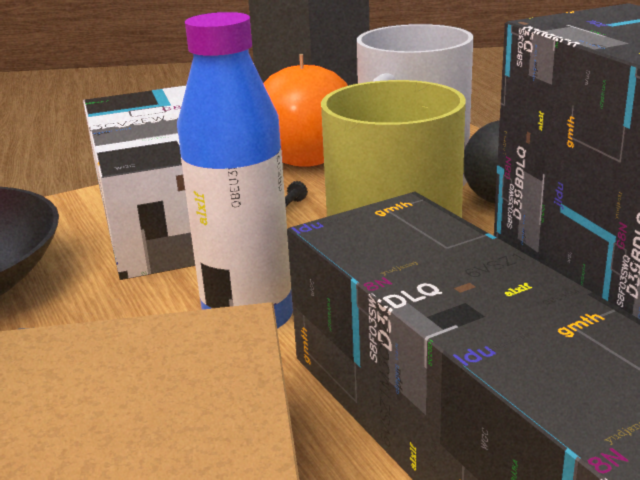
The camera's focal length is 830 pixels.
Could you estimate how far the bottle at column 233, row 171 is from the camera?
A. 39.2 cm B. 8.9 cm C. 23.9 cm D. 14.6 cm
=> A.
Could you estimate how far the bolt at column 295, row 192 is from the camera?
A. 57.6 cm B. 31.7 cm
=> A.
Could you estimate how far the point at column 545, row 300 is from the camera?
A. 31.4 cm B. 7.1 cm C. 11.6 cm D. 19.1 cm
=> A.
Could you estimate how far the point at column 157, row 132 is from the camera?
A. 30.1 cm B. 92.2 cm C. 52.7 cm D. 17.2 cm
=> C.
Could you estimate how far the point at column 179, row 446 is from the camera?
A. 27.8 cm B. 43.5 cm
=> A.
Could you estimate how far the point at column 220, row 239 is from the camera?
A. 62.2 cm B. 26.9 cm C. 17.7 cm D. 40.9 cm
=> D.
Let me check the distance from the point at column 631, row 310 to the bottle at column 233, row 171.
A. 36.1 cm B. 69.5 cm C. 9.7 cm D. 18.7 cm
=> D.
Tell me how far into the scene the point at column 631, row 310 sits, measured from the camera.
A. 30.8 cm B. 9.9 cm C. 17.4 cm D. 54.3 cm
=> A.
